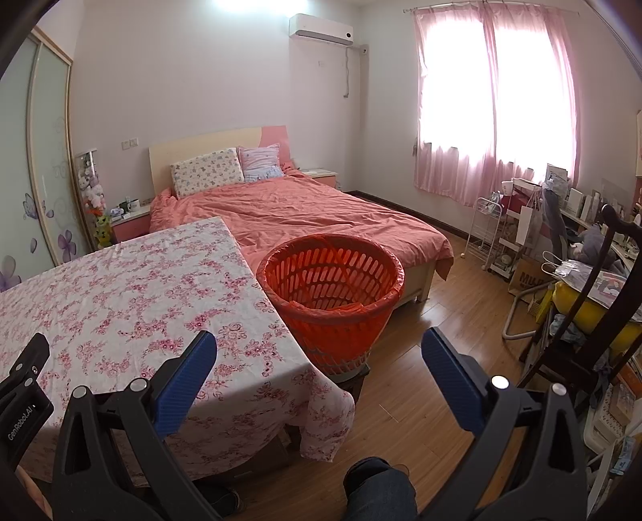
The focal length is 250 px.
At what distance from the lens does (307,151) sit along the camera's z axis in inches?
109.59

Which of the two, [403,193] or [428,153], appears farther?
[403,193]

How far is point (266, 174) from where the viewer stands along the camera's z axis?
2.27 meters

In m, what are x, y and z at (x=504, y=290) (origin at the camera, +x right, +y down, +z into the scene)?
(1.413, 0.220, 1.500)

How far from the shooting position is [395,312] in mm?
1379

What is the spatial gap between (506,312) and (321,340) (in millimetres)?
1574

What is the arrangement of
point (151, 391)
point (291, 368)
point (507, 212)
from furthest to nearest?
point (507, 212), point (291, 368), point (151, 391)

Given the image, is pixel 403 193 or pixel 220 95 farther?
pixel 403 193

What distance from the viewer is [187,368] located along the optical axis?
83 mm

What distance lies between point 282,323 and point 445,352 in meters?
0.26

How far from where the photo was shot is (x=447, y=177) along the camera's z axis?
2206 mm

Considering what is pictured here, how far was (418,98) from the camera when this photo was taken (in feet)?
6.85

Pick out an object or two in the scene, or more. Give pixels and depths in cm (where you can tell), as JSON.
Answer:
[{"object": "dark wooden chair", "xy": [610, 328]}, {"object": "orange slatted trash basket", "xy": [330, 287], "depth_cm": 63.0}, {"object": "white rack", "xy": [487, 237], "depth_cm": 196.3}, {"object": "salmon cover", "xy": [304, 212], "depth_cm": 150.2}]

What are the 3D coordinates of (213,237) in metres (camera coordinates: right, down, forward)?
(-0.263, -0.061, 0.568)

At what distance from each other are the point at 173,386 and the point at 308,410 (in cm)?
28.0

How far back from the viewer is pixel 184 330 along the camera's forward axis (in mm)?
301

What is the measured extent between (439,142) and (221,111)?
2.25 meters

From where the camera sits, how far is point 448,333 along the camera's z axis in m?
1.21
